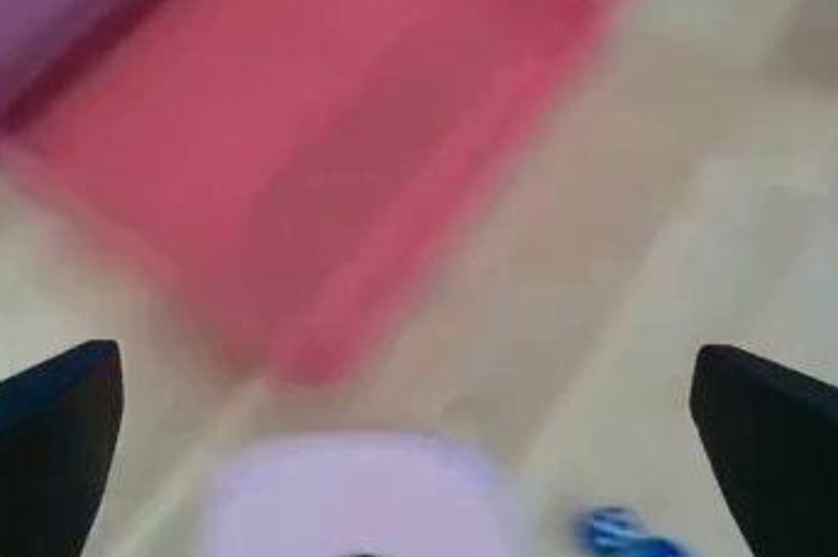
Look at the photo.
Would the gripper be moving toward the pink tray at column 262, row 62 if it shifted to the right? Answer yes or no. no
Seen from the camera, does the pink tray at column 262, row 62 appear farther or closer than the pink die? farther
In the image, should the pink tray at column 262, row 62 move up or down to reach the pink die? down
